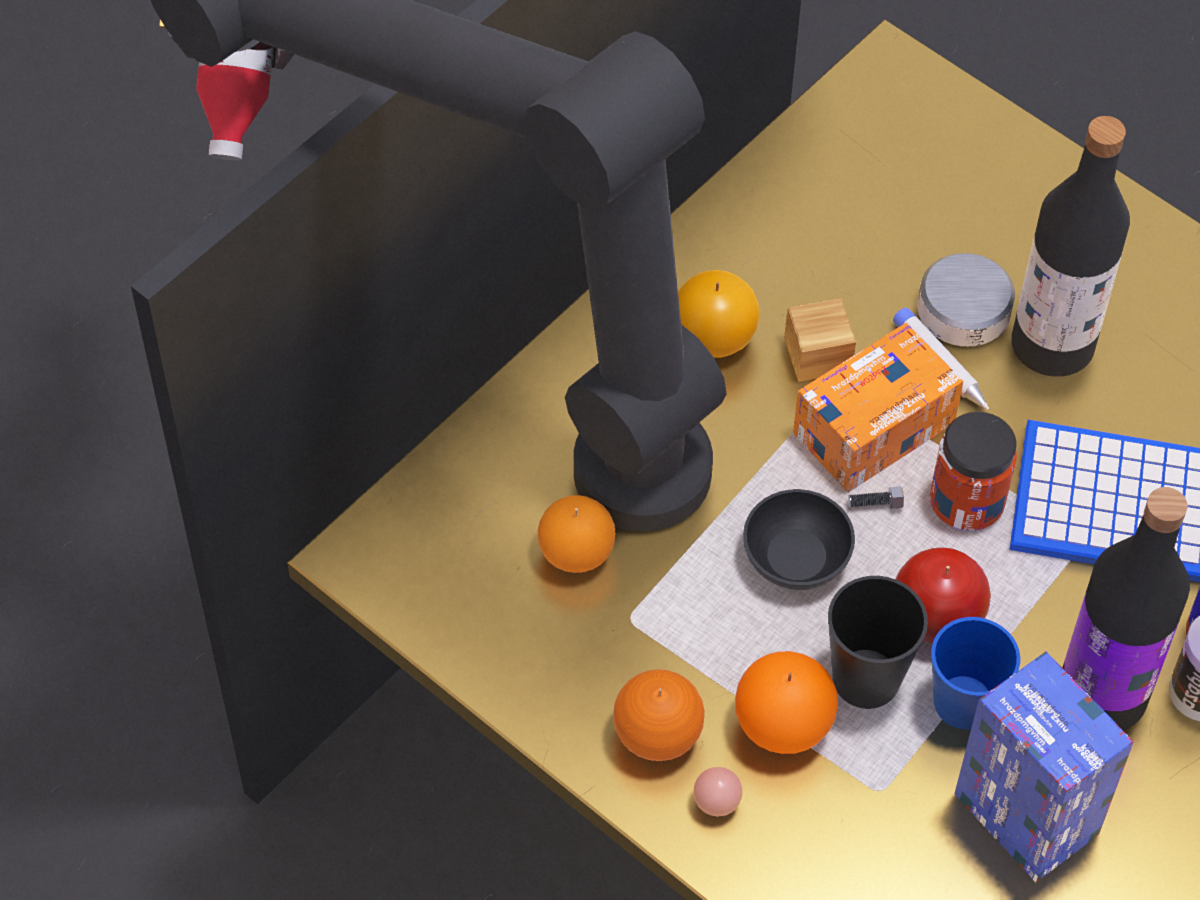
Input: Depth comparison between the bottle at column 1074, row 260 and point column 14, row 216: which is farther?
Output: point column 14, row 216
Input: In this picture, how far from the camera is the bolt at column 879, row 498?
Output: 243cm
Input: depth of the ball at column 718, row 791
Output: 225cm
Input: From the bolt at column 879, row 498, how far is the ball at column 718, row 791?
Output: 33cm
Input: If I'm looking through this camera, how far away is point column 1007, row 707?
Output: 215cm
